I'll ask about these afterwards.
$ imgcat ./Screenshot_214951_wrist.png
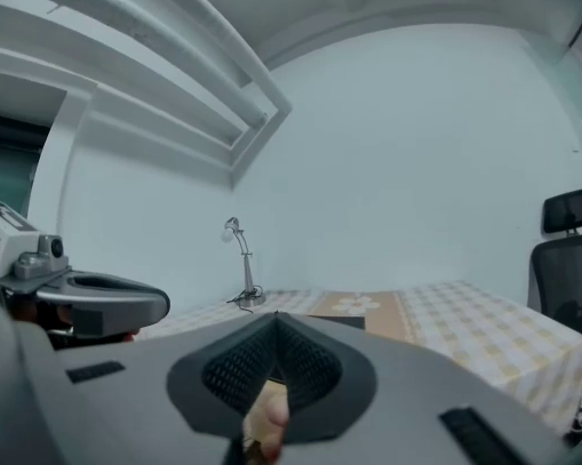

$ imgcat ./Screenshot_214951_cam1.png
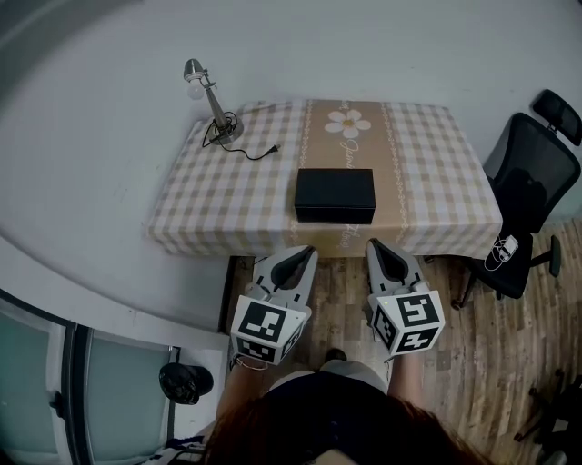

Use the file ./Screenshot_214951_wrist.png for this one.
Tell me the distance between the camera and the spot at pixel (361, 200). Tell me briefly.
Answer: Around 79.4 cm.
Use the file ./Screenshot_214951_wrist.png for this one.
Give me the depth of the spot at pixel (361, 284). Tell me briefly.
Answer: It's 77.8 cm away.
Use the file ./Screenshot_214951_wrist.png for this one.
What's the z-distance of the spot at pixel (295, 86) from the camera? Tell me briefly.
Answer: I'd say 96.7 cm.
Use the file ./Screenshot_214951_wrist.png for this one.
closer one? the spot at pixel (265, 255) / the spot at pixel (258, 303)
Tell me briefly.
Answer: The spot at pixel (258, 303) is in front.
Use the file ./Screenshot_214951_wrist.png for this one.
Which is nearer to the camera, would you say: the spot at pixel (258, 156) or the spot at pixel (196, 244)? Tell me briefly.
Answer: Closer: the spot at pixel (196, 244)
